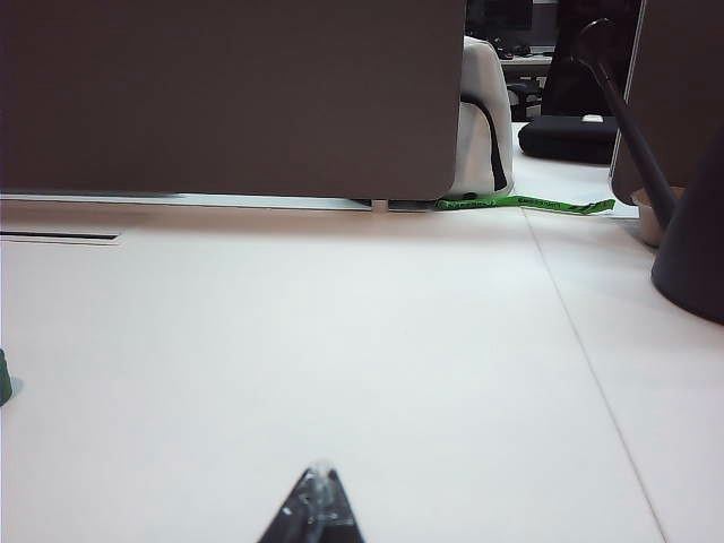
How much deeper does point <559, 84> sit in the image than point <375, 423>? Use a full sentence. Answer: The additional distance from the camera to point <559, 84>, beyond point <375, 423>, is 280.7 centimetres.
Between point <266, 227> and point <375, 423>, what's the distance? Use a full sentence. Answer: The Euclidean distance from point <266, 227> to point <375, 423> measures 40.0 centimetres.
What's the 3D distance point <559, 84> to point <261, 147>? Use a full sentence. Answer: Between point <559, 84> and point <261, 147>, the distance is 294.0 centimetres.
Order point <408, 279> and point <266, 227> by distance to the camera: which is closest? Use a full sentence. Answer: Between point <408, 279> and point <266, 227>, the one that comes first in depth is point <408, 279>.
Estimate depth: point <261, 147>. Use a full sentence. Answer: In camera coordinates, point <261, 147> has a depth of 70.4 centimetres.
